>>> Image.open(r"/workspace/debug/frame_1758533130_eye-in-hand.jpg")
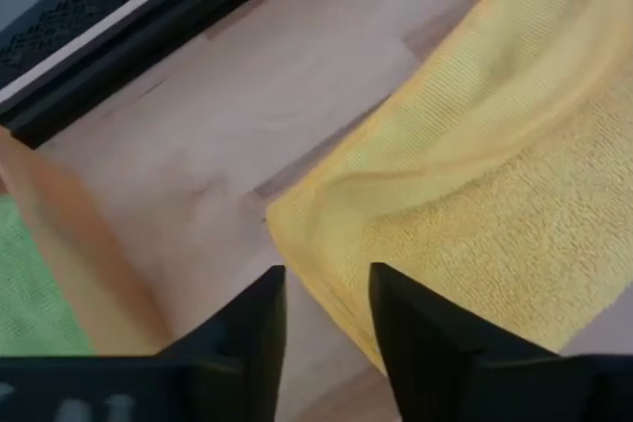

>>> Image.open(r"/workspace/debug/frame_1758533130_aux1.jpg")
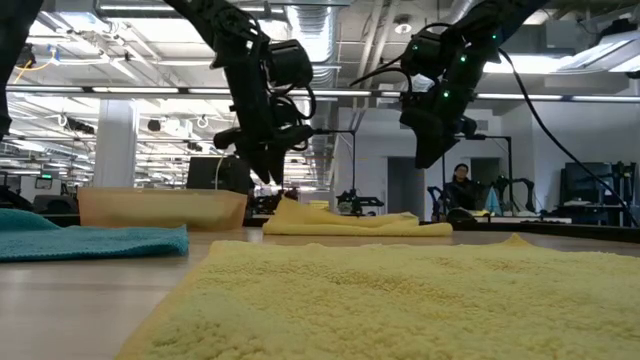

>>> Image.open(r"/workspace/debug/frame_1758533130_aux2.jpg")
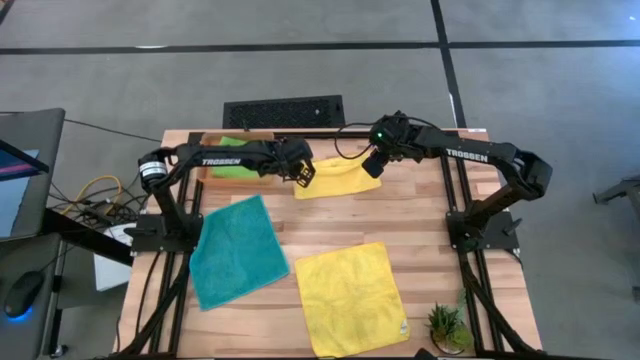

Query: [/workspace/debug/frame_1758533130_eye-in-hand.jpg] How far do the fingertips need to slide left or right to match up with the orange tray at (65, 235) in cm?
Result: Left 10.5 cm.
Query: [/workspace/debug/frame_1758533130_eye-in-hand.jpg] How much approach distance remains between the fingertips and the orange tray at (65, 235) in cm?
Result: Approximately 4.9 cm.
